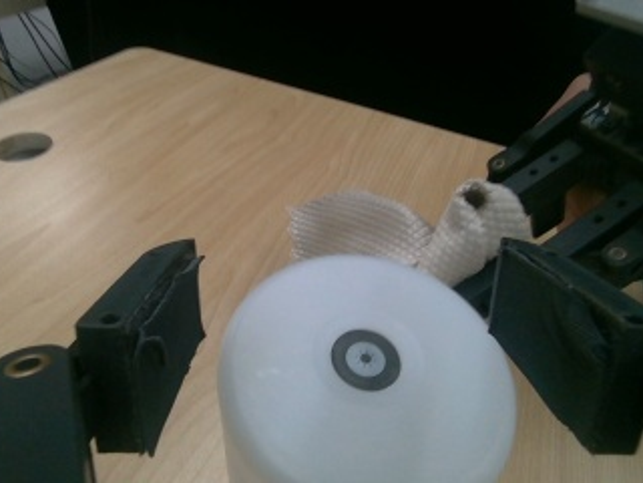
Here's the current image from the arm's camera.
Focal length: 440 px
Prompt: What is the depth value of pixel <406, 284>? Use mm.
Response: Pixel <406, 284> sits about 142 millimetres away.

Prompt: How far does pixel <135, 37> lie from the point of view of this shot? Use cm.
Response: Approximately 102.1 centimetres.

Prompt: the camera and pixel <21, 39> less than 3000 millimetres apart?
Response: yes

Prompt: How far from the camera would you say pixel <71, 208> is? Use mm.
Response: It's 326 millimetres away.

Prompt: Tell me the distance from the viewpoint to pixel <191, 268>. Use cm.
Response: It's 8.8 centimetres away.

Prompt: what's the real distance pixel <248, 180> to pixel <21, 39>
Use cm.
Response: Straight line: 153.3 centimetres.

